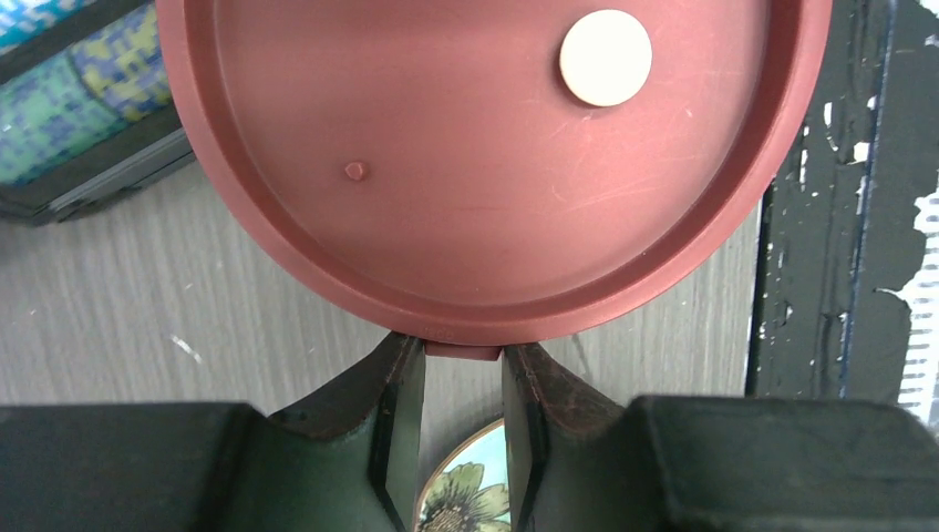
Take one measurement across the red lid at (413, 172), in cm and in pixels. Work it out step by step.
Real span ≈ 13.7 cm
Endpoints: (207, 172), (774, 172)
Apparent span = 774 - 207 = 567 px
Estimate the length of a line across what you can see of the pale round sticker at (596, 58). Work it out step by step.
Real span ≈ 2.2 cm
Endpoints: (559, 58), (651, 58)
Apparent span = 651 - 559 = 92 px
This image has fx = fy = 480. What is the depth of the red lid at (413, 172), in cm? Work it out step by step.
Distance = focal length · real span / apparent span = 480 · 13.7 / 567 = 11.6 cm
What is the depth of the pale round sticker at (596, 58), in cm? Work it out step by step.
Distance = focal length · real span / apparent span = 480 · 2.2 / 92 = 11.5 cm
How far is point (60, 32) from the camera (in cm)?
21.6
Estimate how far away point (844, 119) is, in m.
0.29
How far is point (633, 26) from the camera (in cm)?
11.1
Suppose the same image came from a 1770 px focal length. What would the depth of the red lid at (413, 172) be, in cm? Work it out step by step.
Distance = focal length · real span / apparent span = 1770 · 13.7 / 567 = 42.8 cm
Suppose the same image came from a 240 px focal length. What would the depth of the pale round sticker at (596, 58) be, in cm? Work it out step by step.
Distance = focal length · real span / apparent span = 240 · 2.2 / 92 = 5.7 cm
